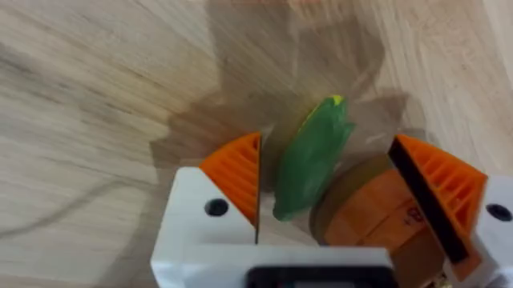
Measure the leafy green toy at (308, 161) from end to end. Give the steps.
Physical size ~ 10.0 cm
Edge pixels: (280, 220), (339, 96)
Size in the image = sqrt((339 - 280)**2 + (220 - 96)**2) = 137 px
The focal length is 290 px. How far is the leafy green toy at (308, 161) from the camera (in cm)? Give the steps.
Distance from the camera = focal length * physical size / size in the image = 290 * 10.0 / 137 = 21.2 cm
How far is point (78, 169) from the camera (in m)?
0.161
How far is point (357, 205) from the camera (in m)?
0.203
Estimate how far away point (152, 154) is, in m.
0.173
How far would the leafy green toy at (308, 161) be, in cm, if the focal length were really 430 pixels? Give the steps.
Distance from the camera = focal length * physical size / size in the image = 430 * 10.0 / 137 = 31.4 cm
